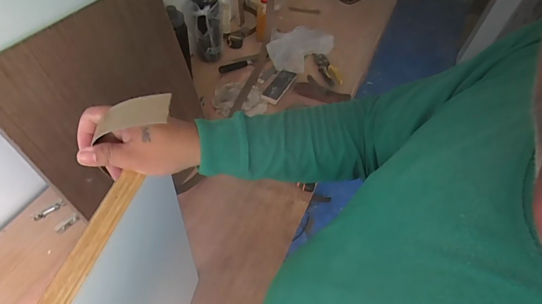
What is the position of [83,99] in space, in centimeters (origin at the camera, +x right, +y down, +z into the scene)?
(-34.2, -9.7, 61.4)

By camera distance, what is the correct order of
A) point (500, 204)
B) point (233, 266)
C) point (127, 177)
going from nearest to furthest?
point (500, 204)
point (127, 177)
point (233, 266)

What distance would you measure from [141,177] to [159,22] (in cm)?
48.1

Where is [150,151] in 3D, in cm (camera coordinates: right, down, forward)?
(-12.1, -0.1, 33.9)

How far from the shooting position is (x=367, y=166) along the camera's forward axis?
432 millimetres

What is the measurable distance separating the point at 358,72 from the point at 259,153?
3.260ft

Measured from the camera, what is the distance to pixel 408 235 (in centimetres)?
22.4

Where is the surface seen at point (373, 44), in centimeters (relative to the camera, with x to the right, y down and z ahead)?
(44.1, -46.2, 143.9)

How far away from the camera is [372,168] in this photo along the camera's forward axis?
42.8cm

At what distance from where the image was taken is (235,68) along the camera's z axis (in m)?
1.204

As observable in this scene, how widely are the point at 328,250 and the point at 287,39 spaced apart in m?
1.036

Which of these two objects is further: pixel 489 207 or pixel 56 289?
pixel 56 289

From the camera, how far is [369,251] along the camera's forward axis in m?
0.256

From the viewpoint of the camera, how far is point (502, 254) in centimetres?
16.1

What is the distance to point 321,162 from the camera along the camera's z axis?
414 millimetres

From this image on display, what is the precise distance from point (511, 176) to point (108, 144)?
341 millimetres

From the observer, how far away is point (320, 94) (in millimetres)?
1153

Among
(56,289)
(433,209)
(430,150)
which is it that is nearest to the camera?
(433,209)

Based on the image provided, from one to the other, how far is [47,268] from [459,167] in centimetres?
85.4

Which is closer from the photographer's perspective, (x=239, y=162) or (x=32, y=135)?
(x=239, y=162)

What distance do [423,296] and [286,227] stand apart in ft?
2.169

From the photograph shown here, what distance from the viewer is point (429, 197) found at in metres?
0.222

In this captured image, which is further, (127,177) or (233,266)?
(233,266)
